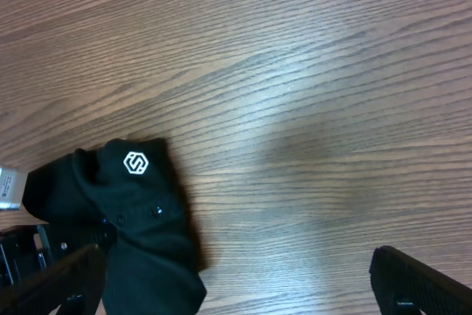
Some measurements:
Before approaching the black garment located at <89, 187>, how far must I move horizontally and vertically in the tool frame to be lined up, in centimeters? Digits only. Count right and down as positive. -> -16.1, 8.6
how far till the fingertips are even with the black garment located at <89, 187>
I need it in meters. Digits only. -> 0.189
